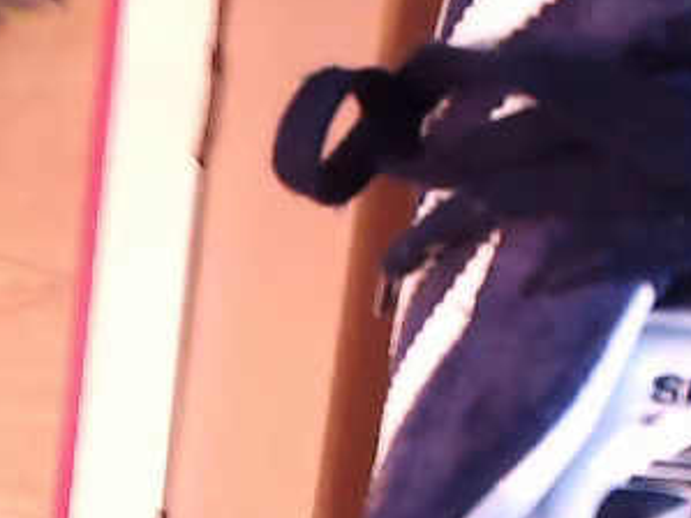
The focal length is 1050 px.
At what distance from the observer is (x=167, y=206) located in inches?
16.69

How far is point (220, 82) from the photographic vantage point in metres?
0.414

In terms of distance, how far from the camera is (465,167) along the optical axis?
0.135 m

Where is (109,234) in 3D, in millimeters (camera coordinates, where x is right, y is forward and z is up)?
(-93, 421, 9)

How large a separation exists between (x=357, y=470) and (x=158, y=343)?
0.206 meters

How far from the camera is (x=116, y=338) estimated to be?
1.377 feet

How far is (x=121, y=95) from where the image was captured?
1.389 ft

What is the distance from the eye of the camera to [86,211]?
16.61 inches

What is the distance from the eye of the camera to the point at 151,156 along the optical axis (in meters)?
0.424

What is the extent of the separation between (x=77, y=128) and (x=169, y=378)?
0.476 ft

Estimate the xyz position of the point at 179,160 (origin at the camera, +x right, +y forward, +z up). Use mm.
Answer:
(-66, 425, 39)

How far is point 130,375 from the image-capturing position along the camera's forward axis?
1.378 ft

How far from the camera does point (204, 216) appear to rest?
16.42 inches

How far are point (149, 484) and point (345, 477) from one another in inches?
8.25

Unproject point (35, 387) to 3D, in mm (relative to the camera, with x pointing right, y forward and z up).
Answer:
(-145, 493, -60)
